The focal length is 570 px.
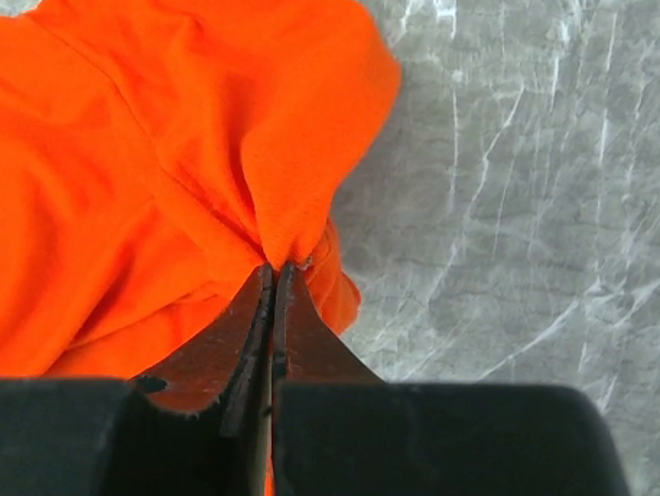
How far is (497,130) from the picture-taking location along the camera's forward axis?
0.27 metres

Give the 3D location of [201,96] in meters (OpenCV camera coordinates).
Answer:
(-0.052, -0.062, 0.225)

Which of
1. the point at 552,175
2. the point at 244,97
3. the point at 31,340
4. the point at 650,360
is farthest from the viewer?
the point at 650,360

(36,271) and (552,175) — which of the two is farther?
(552,175)

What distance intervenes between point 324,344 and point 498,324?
0.21 metres

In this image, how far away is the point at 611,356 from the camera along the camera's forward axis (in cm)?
30.1

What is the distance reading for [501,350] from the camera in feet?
0.96

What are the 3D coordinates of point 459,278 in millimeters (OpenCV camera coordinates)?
(63, 14, 283)

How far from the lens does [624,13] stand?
0.870 ft

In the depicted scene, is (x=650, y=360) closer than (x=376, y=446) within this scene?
No

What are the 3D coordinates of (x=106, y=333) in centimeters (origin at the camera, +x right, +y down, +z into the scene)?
(-10.1, 3.8, 25.4)

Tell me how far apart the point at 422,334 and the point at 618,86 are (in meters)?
0.15

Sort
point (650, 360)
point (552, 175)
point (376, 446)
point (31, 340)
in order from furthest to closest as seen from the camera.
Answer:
point (650, 360)
point (552, 175)
point (31, 340)
point (376, 446)

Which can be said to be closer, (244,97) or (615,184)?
(244,97)

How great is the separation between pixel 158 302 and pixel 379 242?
0.11 meters

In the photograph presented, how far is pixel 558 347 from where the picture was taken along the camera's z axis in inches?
11.67

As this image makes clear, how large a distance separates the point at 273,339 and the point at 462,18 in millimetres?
212

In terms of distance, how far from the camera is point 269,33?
23.1cm

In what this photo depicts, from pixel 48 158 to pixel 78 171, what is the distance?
0.01m

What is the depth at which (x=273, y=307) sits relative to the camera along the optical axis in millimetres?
115

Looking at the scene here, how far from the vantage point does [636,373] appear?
0.998ft

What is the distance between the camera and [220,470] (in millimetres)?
56

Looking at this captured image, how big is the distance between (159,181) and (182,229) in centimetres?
2.3
